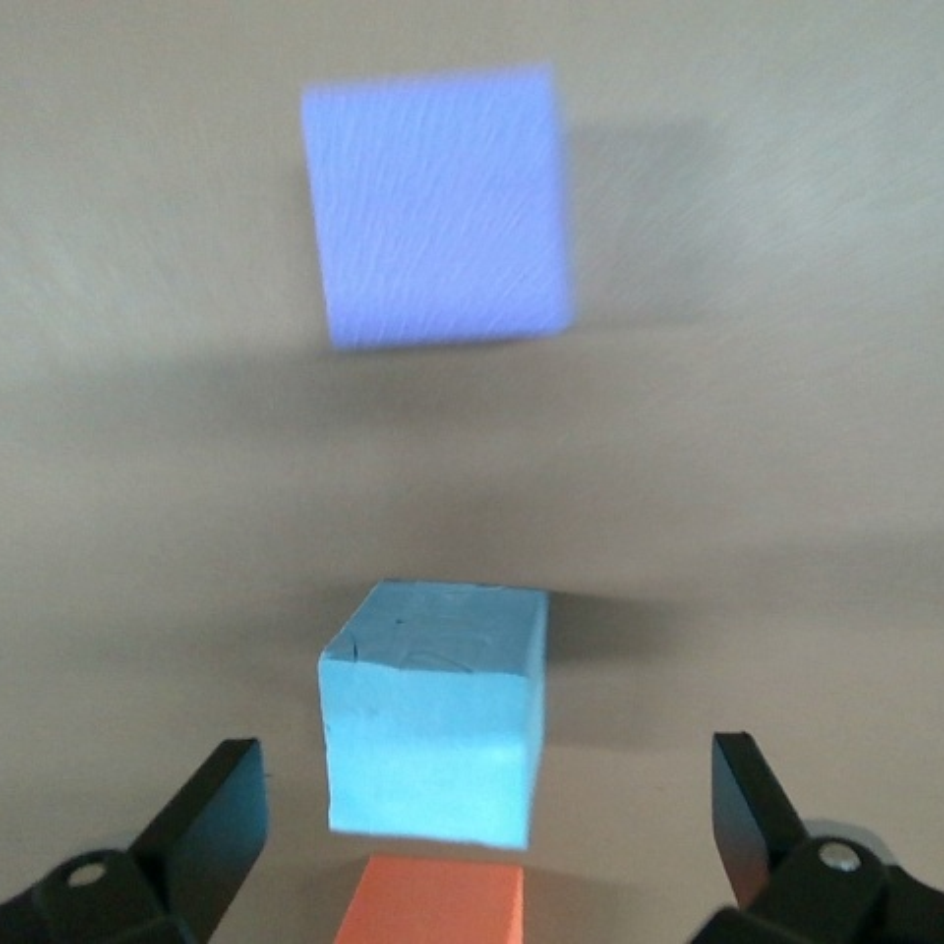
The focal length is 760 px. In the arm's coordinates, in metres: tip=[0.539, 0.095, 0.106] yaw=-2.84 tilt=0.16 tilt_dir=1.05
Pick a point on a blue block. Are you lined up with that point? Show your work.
Blue block: pixel (435, 720)
Where the gripper would land: (521, 645)
Gap right in the picture ~ -0.023 m
Gap up in the picture ~ -0.017 m
Picture right, in the arm's axes = (cos(yaw), sin(yaw)) = (cos(-2.84), sin(-2.84)) = (-0.955, -0.297)
Picture up, in the arm's axes = (-sin(yaw), cos(yaw)) = (0.297, -0.955)
Move = gap right * picture right + gap up * picture up = -0.023 * (-0.955, -0.297) + (-0.017) * (0.297, -0.955) = (0.017, 0.023) m
Target = tip + move = (0.539, 0.095) + (0.017, 0.023) = (0.556, 0.118) m
Length of the move = sqrt(0.017**2 + 0.023**2) = 0.029 m
Lined up (within 0.02 m)? 0.029 >= 0.02, so no
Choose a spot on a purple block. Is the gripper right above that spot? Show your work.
Purple block: pixel (435, 205)
Where the gripper would land: (521, 645)
Gap right in the picture ~ -0.017 m
Gap up in the picture ~ 0.117 m
Picture right, in the arm's axes = (cos(yaw), sin(yaw)) = (cos(-2.84), sin(-2.84)) = (-0.955, -0.297)
Picture up, in the arm's axes = (-sin(yaw), cos(yaw)) = (0.297, -0.955)
Move = gap right * picture right + gap up * picture up = -0.017 * (-0.955, -0.297) + 0.117 * (0.297, -0.955) = (0.051, -0.107) m
Target = tip + move = (0.539, 0.095) + (0.051, -0.107) = (0.590, -0.012) m
Length of the move = sqrt(0.051**2 + (-0.107)**2) = 0.119 m
Lined up (within 0.02 m)? 0.119 >= 0.02, so no
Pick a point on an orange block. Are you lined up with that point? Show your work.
Orange block: pixel (427, 905)
Where the gripper would land: (521, 645)
Gap right in the picture ~ -0.043 m
Gap up in the picture ~ -0.128 m
Picture right, in the arm's axes = (cos(yaw), sin(yaw)) = (cos(-2.84), sin(-2.84)) = (-0.955, -0.297)
Picture up, in the arm's axes = (-sin(yaw), cos(yaw)) = (0.297, -0.955)
Move = gap right * picture right + gap up * picture up = -0.043 * (-0.955, -0.297) + (-0.128) * (0.297, -0.955) = (0.003, 0.135) m
Target = tip + move = (0.539, 0.095) + (0.003, 0.135) = (0.542, 0.230) m
Length of the move = sqrt(0.003**2 + 0.135**2) = 0.135 m
Lined up (within 0.02 m)? 0.135 >= 0.02, so no
